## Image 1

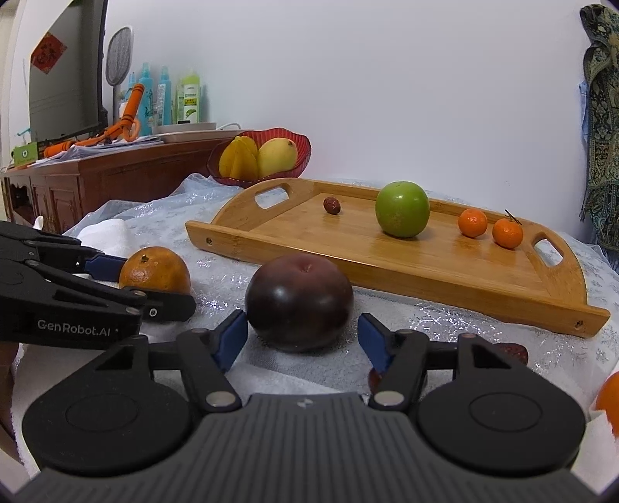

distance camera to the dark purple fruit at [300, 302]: 14.7cm
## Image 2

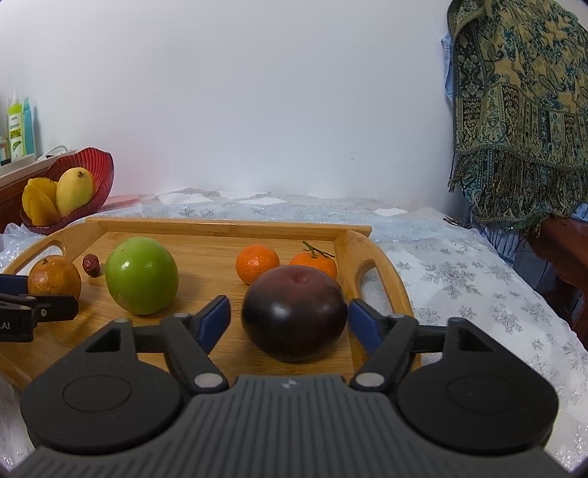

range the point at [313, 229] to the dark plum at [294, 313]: 17.4cm
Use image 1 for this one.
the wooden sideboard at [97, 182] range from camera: 37.8cm
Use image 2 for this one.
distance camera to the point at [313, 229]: 30.3cm
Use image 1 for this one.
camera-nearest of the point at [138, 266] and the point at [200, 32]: the point at [138, 266]
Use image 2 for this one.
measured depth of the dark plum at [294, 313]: 13.7cm
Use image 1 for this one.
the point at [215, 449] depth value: 4.0cm
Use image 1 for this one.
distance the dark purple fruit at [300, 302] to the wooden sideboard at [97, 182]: 43.6cm
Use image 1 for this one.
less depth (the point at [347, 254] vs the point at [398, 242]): the point at [347, 254]
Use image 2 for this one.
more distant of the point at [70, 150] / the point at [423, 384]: the point at [70, 150]
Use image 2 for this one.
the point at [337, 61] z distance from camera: 47.2cm
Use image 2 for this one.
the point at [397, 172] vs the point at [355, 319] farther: the point at [397, 172]
